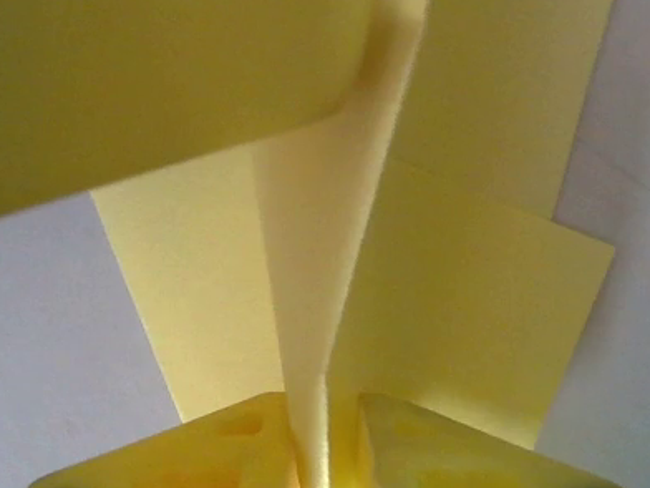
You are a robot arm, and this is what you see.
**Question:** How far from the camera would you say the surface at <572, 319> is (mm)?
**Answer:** It's about 86 millimetres away.

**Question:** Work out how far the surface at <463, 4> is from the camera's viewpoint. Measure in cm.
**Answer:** The depth is 8.1 centimetres.

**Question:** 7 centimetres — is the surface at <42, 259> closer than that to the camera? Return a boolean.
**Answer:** false

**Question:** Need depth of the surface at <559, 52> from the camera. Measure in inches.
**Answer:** It's roughly 3.2 inches from the lens.

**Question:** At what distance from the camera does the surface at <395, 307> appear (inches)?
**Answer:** Somewhere near 3.6 inches.

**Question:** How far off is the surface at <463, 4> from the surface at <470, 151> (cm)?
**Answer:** They're about 1.9 centimetres apart.

